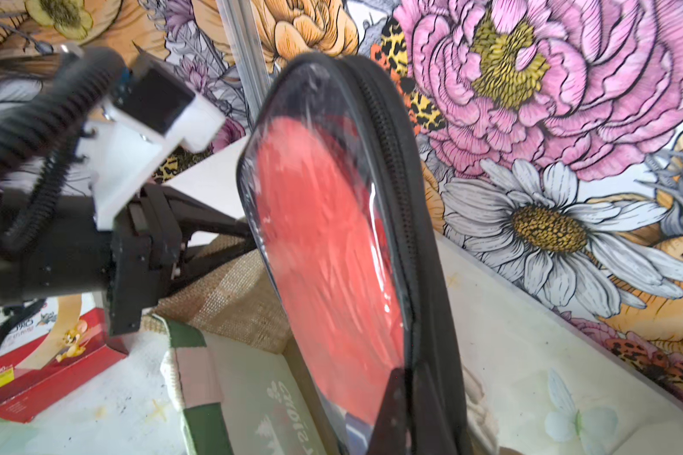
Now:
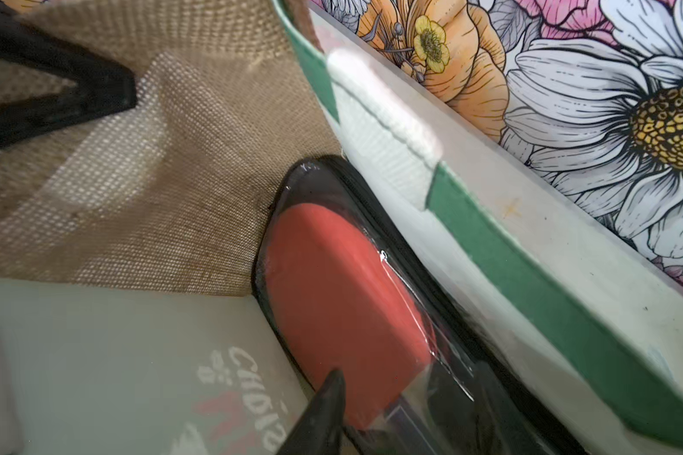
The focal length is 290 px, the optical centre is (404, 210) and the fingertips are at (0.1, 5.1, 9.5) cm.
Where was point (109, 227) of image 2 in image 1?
[236, 303]
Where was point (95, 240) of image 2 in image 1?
[229, 310]
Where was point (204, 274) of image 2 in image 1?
[260, 336]
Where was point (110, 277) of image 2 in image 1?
[226, 332]
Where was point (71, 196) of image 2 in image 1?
[228, 287]
